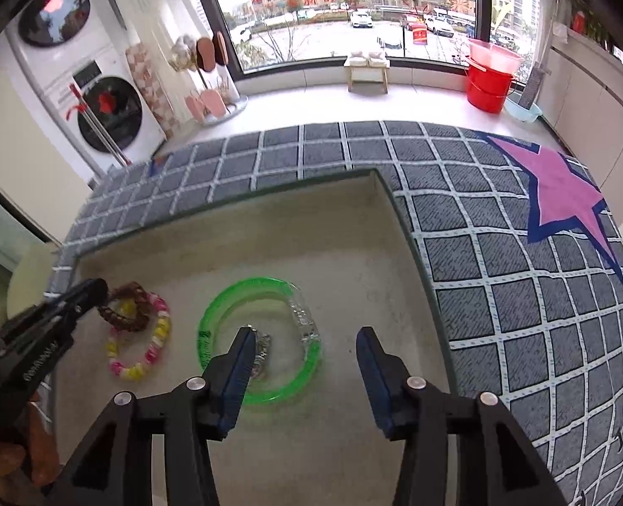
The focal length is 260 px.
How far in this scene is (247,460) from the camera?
0.11 meters

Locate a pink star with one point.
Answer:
(563, 192)

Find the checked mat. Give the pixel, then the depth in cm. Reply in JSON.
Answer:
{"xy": [499, 276], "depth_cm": 14.2}

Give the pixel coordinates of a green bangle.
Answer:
(211, 314)

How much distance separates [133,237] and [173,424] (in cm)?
17.7

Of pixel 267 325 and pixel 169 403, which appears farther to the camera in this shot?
pixel 267 325

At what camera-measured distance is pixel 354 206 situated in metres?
0.17

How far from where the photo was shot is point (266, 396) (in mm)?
123

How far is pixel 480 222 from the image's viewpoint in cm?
16.6

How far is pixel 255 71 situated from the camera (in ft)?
4.83

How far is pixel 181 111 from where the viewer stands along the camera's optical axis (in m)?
1.44

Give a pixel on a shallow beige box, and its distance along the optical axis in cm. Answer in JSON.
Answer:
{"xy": [255, 231], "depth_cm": 18.0}

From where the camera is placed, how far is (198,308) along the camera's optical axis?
0.16 meters

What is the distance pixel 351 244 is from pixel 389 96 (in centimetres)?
157.3

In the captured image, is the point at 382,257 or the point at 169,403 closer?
the point at 169,403

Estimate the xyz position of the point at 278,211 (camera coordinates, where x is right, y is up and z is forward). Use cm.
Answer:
(-2.3, 2.8, 17.4)

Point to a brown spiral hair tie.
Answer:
[123,319]

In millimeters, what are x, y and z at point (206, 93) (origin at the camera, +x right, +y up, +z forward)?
(-634, 993, 1271)

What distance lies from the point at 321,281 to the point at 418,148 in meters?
0.16

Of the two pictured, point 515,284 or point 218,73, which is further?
point 218,73

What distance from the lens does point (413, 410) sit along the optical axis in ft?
0.21

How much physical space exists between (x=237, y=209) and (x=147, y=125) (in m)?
1.70
